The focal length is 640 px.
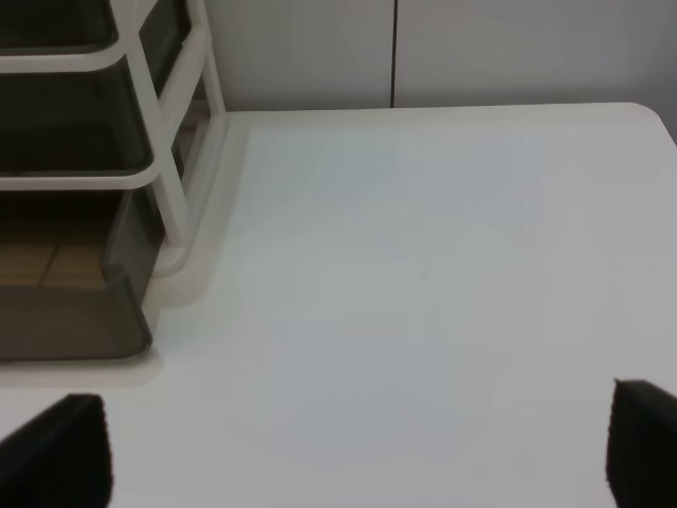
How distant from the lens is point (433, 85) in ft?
2.210

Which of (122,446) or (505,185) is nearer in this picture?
(122,446)

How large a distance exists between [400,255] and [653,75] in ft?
1.208

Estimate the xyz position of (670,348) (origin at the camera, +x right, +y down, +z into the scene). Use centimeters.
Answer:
(22.8, 6.2, 44.0)

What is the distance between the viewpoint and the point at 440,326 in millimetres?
462

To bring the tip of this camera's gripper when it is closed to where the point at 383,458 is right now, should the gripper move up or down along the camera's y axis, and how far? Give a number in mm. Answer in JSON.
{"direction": "down", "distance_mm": 92}

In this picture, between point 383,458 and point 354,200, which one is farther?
point 354,200

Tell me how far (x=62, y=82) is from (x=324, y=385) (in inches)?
9.86

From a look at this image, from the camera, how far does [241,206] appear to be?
56.5 cm

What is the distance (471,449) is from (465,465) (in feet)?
0.037

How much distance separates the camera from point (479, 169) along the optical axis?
58.5 centimetres

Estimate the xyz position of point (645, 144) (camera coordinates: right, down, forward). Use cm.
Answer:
(28.7, -10.6, 59.8)

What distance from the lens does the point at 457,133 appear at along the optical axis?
2.054ft

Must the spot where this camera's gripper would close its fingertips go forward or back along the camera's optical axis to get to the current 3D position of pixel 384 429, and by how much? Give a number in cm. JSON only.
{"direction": "forward", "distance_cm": 28.7}

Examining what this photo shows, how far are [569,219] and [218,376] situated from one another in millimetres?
312

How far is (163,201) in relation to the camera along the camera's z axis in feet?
1.538

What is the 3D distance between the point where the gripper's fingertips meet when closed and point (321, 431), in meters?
0.300

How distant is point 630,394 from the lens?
11.2cm

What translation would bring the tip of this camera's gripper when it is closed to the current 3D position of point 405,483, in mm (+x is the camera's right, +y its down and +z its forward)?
(37, 103, 262)

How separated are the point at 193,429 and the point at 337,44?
407mm

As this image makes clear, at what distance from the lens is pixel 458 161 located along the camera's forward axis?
595 mm

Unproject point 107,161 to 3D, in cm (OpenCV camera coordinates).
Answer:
(-15.2, -6.4, 42.5)

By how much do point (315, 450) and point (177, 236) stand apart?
0.201 meters

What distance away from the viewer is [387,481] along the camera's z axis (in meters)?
0.384
